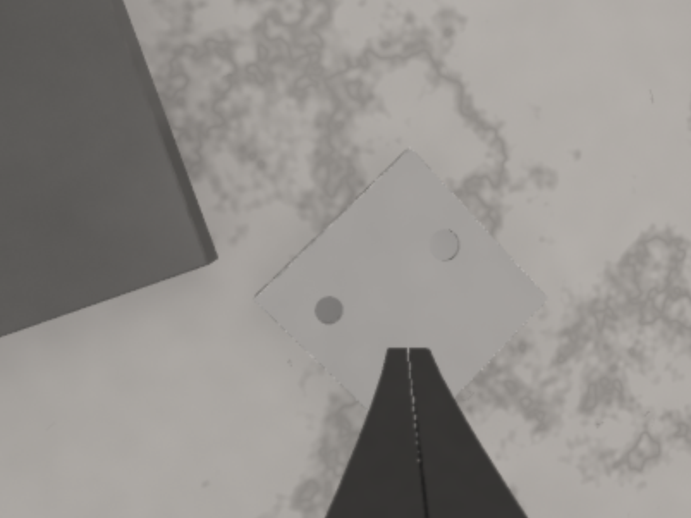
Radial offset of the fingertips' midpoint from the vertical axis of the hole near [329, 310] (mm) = 27
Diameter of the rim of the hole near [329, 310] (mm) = 11
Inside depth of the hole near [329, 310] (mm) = 5
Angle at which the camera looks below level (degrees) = 82
